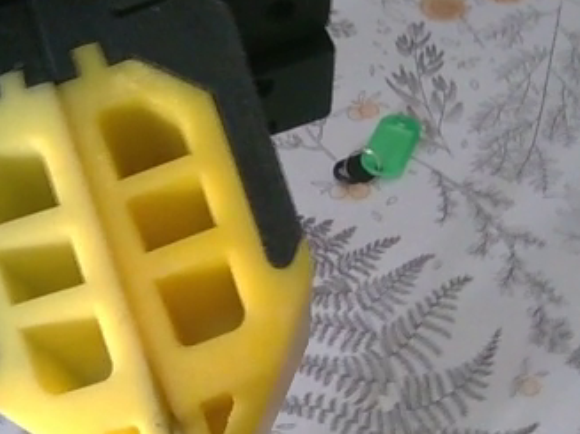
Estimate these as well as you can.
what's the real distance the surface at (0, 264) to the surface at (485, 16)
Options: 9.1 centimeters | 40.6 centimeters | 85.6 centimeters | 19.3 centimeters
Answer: 40.6 centimeters
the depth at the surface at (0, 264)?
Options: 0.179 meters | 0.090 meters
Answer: 0.090 meters
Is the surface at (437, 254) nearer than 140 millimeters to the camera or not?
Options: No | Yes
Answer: No
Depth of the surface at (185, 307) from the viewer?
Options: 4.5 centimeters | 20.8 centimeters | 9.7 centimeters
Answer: 9.7 centimeters
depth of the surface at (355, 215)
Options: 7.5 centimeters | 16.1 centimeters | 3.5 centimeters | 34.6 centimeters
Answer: 34.6 centimeters
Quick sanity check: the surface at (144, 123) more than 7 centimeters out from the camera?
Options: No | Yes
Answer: Yes
